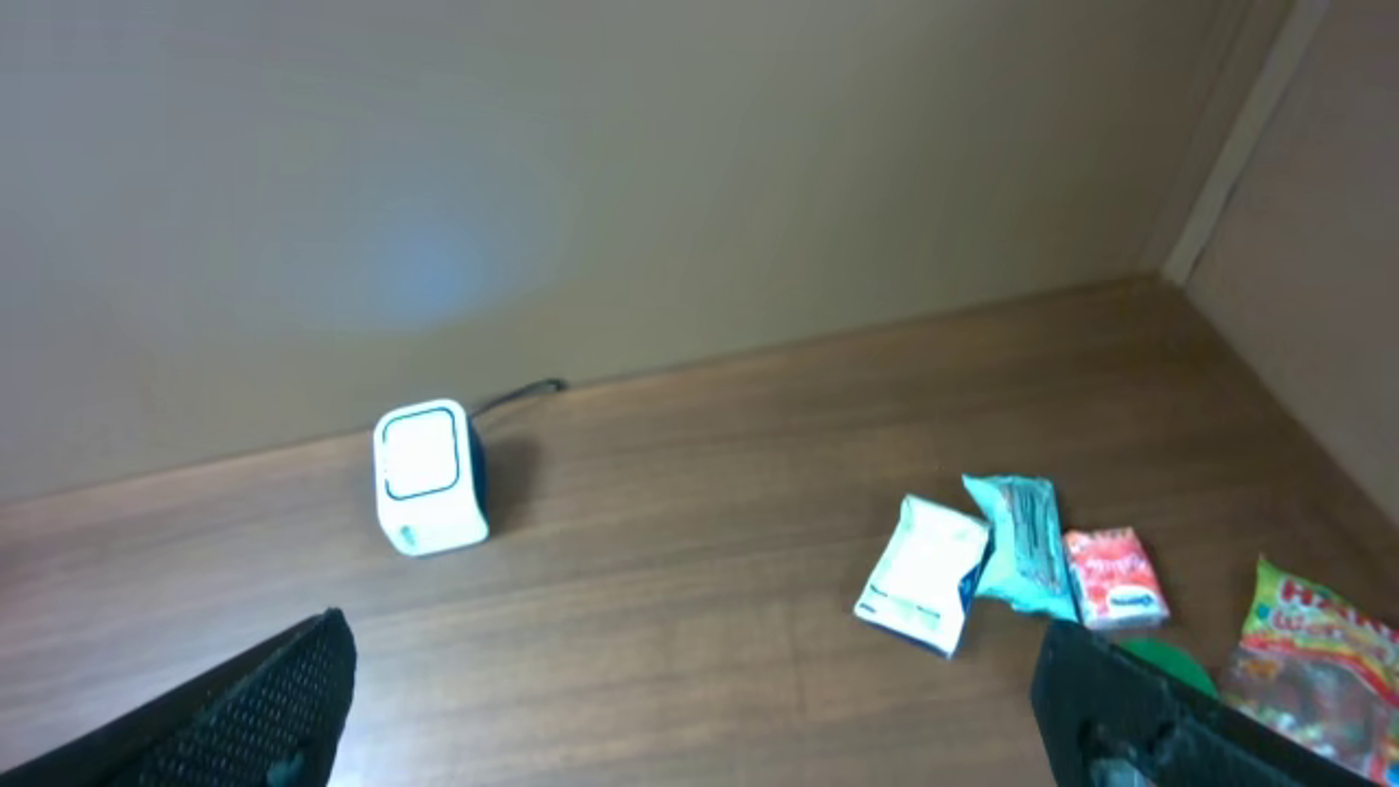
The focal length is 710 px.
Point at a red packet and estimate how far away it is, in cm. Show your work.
Location: (1111, 573)
Edges: (1109, 530), (1125, 625)
Size in pixels = √((1125 − 1109)² + (625 − 530)²) = 96 px
Physical size ≈ 7.1 cm
Distance from the camera = focal length × physical size / size in pixels = 710 × 7.1 / 96 = 52.5 cm
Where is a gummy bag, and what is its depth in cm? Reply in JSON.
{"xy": [1312, 654], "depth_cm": 49.0}
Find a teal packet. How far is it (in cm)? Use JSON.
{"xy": [1021, 543], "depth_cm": 55.6}
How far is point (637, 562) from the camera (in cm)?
64.2
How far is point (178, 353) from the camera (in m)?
0.675
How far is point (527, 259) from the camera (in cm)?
65.2
